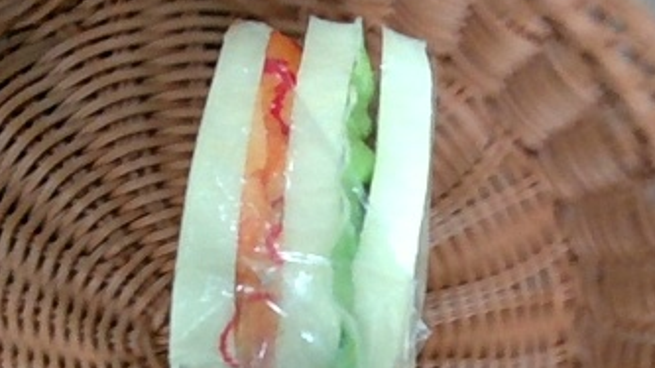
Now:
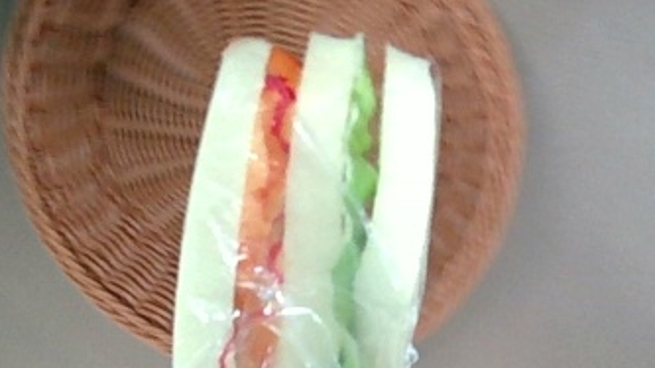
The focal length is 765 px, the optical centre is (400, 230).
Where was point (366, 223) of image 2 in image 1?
moved
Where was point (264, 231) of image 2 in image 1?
moved
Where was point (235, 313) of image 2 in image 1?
moved
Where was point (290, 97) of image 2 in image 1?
moved
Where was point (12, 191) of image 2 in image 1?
out of view
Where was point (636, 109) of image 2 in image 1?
out of view
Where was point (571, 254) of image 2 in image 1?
out of view
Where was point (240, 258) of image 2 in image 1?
moved
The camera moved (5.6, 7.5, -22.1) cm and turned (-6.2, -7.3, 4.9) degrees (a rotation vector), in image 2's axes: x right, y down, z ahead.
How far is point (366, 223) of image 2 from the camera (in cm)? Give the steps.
Same point in image 1: it moved, so can't triangulate
Estimated depth ≈ 15.2 cm
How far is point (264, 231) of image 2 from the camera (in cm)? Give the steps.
Same point in image 1: it moved, so can't triangulate
Estimated depth ≈ 14.6 cm
